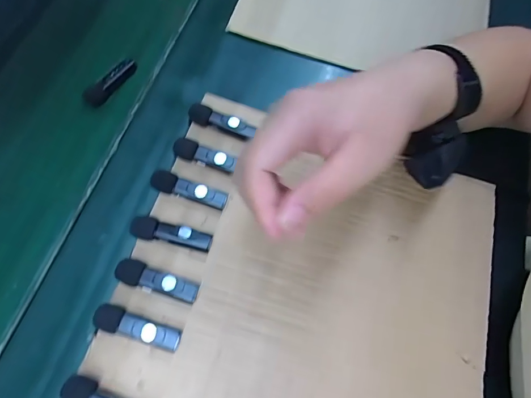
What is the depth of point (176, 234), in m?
0.292
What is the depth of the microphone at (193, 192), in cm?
31.6
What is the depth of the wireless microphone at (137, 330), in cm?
27.4
